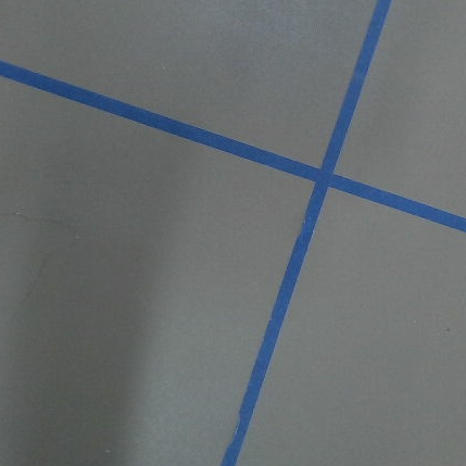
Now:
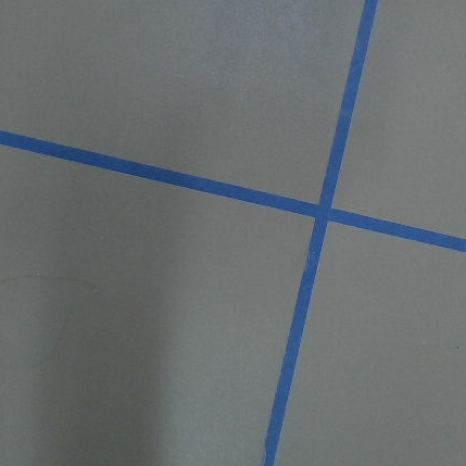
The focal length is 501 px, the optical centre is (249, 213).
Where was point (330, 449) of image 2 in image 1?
[307, 421]
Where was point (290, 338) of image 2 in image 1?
[277, 304]
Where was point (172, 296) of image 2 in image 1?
[159, 249]
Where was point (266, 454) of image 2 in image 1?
[241, 421]
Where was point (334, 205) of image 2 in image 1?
[336, 171]
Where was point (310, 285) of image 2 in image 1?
[303, 251]
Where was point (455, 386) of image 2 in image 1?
[442, 369]
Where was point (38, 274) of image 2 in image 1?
[20, 213]
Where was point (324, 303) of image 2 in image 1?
[316, 272]
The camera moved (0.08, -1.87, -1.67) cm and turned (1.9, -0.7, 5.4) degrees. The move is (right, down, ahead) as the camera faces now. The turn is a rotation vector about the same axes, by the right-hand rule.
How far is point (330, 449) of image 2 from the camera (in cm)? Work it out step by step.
Match in image 1: (307, 421)
Lens distortion: small
Without the rotation = (307, 421) rotated by (-1.9, 0.7, -5.4) degrees = (335, 434)
Disparity in y = 434 - 449 = -15 px
Pixels from centre = 434 - 213 = 221 px
Depth = (focal length · move down - pixels from centre · move ahead) / disparity = (501 · (-1.87) - 221 · (-1.67)) / (-15) = (-936.87 - (-369.07)) / (-15) = -567.8 / (-15) = 37.9 cm
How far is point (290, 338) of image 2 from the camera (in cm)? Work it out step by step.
Match in image 1: (277, 304)
Lens distortion: small
Without the rotation = (277, 304) rotated by (-1.9, 0.7, -5.4) degrees = (293, 318)
Disparity in y = 318 - 338 = -20 px
Pixels from centre = 318 - 213 = 105 px
Depth = (focal length · move down - pixels from centre · move ahead) / disparity = (501 · (-1.87) - 105 · (-1.67)) / (-20) = (-936.87 - (-175.35)) / (-20) = -761.52 / (-20) = 38.1 cm
